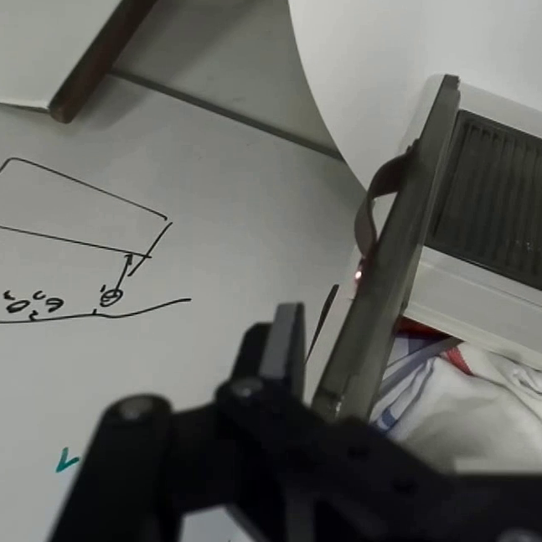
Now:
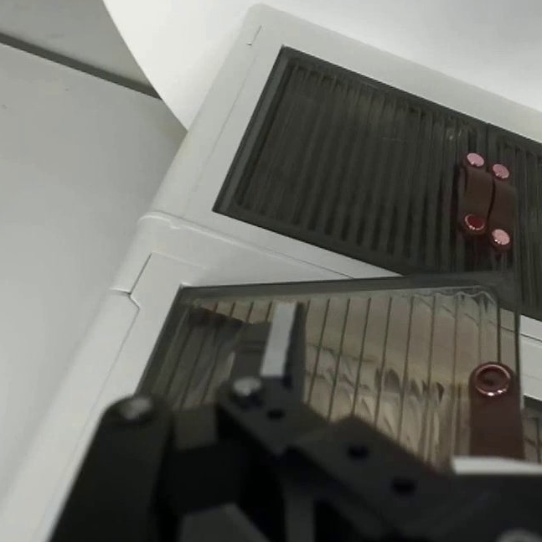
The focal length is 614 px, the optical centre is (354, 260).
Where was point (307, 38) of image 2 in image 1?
[479, 102]
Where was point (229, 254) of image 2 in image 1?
[426, 277]
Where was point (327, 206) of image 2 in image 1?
[504, 242]
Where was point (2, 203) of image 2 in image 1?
[200, 237]
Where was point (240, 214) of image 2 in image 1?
[434, 245]
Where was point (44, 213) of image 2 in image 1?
[232, 247]
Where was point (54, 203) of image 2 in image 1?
[239, 238]
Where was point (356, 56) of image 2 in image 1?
[522, 117]
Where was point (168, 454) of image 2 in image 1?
on the gripper
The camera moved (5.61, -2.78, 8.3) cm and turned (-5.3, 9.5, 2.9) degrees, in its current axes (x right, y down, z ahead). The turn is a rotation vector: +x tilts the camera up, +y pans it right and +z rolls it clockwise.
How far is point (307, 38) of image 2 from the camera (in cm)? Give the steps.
Same point in image 1: (479, 102)
Lens distortion: small
With the camera's turn undone = (479, 102) rotated by (5.3, -9.5, -2.9) degrees = (368, 40)
Disparity in x = 368 − 307 = 61 px
Pixels from centre = 368 − 354 = 14 px
Depth = (focal length × move right − pixels from centre × move ahead) / disparity = (614 × 5.61 − 14 × 8.3) / 61 = (3444.54 − 116.2) / 61 = 3328.34 / 61 = 54.6 cm
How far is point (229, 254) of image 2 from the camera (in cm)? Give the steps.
Same point in image 1: (426, 277)
Lens distortion: small
With the camera's turn undone = (426, 277) rotated by (5.3, -9.5, -2.9) degrees = (323, 219)
Disparity in x = 323 − 229 = 94 px
Pixels from centre = 323 − 354 = -31 px
Depth = (focal length × move right − pixels from centre × move ahead) / disparity = (614 × 5.61 − (-31) × 8.3) / 94 = (3444.54 − (-257.3)) / 94 = 3701.84 / 94 = 39.4 cm
